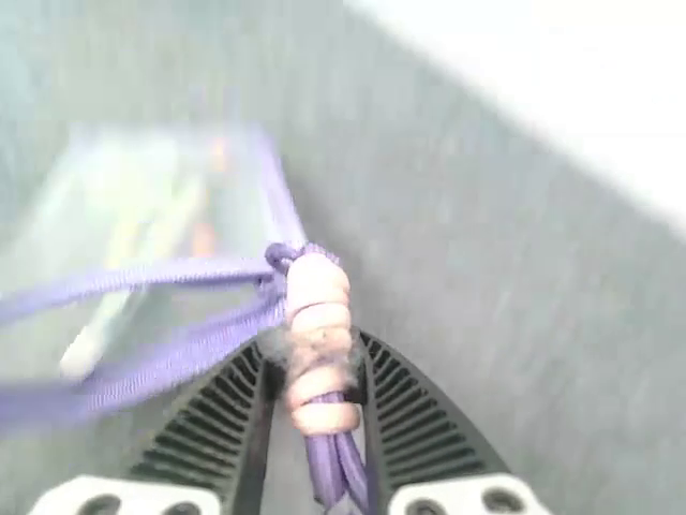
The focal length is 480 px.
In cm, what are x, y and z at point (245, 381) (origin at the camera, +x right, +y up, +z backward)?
(-2.2, -2.6, -10.1)

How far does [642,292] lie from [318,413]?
340 mm

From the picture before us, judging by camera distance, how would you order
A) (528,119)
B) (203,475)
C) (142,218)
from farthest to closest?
(528,119)
(142,218)
(203,475)

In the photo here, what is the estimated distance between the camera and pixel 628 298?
35.6 cm

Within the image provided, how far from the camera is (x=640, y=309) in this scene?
1.155ft

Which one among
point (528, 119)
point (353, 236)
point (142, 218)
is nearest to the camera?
point (142, 218)

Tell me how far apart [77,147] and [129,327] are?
15.7cm

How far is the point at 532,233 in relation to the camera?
0.372m

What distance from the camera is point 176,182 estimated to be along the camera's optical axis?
31.5 centimetres

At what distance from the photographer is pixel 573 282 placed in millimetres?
355

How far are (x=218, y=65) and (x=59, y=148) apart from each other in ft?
0.467

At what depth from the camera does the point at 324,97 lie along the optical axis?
0.410m

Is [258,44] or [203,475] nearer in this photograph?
[203,475]

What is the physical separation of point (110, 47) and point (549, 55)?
0.350 m

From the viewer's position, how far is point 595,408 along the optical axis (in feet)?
1.011

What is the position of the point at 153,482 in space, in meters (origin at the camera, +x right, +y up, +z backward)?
(-0.031, -0.035, -0.075)

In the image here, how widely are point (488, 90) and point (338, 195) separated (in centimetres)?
17.3

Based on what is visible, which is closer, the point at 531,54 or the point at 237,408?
the point at 237,408

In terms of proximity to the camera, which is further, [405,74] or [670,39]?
[405,74]

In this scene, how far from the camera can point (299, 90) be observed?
1.340 feet

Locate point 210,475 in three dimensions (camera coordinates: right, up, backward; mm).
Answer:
(-23, -35, -78)

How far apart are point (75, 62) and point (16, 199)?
0.136 meters

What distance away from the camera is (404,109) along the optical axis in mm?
417
